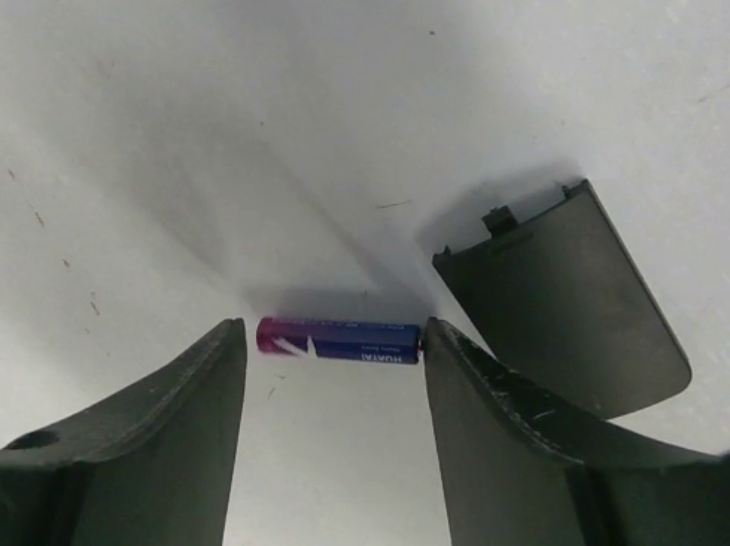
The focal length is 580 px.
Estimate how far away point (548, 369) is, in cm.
14.4
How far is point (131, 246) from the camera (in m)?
0.165
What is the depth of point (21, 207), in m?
0.170
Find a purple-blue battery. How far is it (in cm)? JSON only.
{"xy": [295, 338], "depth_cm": 15.6}
